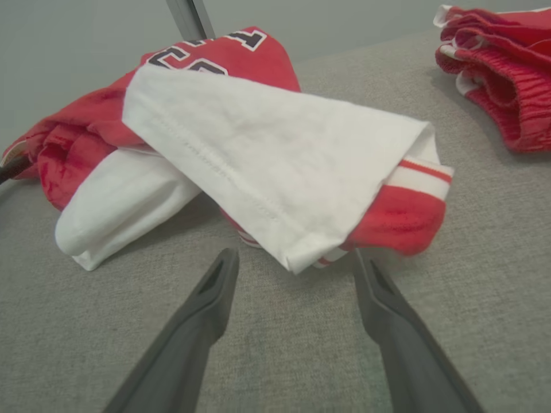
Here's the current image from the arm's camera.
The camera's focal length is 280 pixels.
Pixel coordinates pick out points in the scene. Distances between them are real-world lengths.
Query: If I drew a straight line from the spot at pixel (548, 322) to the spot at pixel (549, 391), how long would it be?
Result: I'd say 2.6 cm.
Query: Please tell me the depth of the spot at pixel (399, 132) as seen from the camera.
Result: 11.7 cm, roughly.
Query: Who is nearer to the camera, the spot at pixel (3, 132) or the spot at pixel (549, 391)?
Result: Pretty sure it's the spot at pixel (549, 391).
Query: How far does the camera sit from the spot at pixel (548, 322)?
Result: About 10.0 cm.
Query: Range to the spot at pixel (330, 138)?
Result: It's about 12.5 cm away.
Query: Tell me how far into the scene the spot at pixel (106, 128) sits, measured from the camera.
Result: 18.2 cm or so.
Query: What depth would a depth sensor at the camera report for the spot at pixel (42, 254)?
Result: It's 19.7 cm away.
